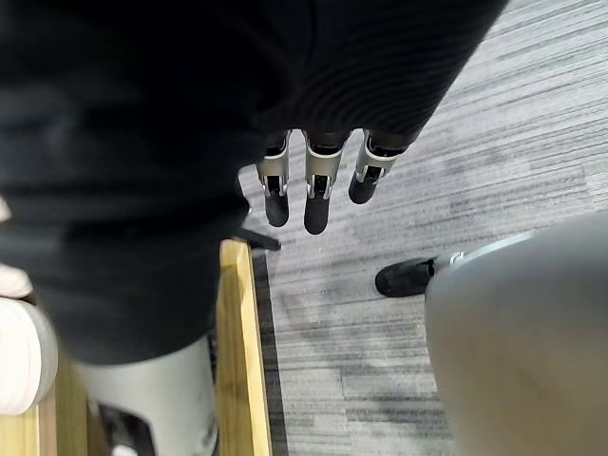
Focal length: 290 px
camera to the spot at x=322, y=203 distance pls 18.3 centimetres
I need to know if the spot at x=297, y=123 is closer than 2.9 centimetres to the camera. no
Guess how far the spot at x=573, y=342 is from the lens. 7.8 centimetres
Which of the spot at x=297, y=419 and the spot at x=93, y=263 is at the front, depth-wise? the spot at x=93, y=263
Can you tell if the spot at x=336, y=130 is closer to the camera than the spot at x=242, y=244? yes
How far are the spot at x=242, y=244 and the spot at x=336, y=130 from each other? 50.3 centimetres
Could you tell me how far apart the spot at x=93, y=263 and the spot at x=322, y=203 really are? 14.9 centimetres
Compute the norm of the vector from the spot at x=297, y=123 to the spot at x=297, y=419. 64.6 centimetres
